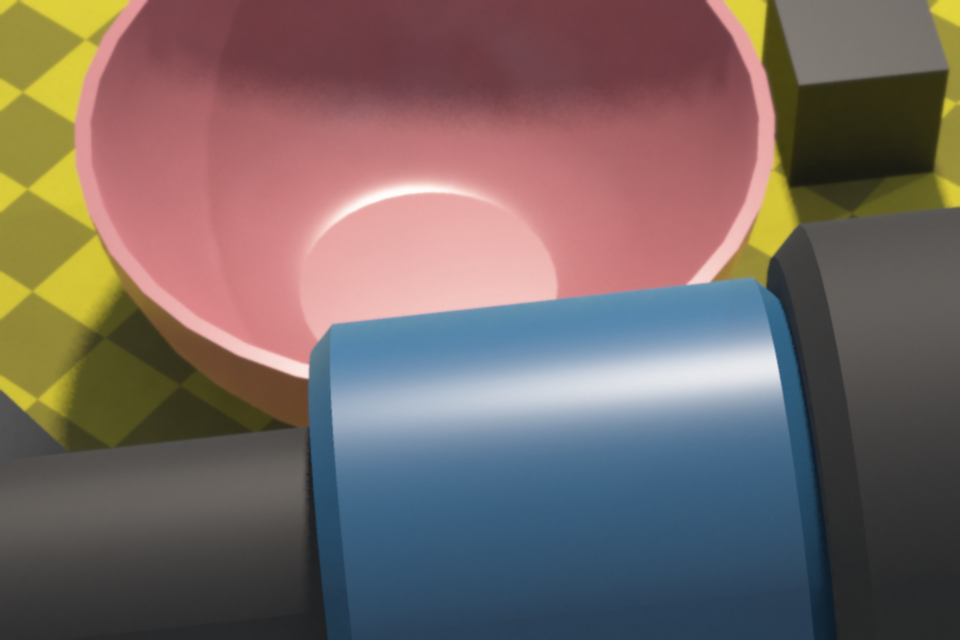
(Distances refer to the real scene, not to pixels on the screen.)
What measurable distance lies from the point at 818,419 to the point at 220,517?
7.4cm

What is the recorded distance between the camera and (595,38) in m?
0.670

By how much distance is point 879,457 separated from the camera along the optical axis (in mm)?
377

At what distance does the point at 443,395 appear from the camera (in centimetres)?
39.2

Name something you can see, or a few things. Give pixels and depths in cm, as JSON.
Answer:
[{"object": "block", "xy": [854, 88], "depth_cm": 66.2}]

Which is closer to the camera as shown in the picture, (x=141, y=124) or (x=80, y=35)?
(x=141, y=124)

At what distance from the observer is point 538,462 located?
38.6 cm

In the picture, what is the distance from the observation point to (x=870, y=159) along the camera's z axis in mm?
680

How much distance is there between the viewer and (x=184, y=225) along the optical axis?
2.143 feet

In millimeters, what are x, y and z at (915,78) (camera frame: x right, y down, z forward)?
(88, -49, 663)

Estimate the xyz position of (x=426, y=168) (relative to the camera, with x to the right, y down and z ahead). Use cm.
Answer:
(-1.1, -3.1, 68.0)

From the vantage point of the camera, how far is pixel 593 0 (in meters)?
0.667

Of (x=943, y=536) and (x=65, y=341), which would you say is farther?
(x=65, y=341)

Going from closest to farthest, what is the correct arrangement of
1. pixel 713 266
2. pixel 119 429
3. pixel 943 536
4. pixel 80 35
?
pixel 943 536, pixel 713 266, pixel 119 429, pixel 80 35

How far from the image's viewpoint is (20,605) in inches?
15.57

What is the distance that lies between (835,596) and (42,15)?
0.374 m

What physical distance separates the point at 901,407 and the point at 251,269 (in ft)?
0.978

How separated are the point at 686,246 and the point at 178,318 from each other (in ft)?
0.361
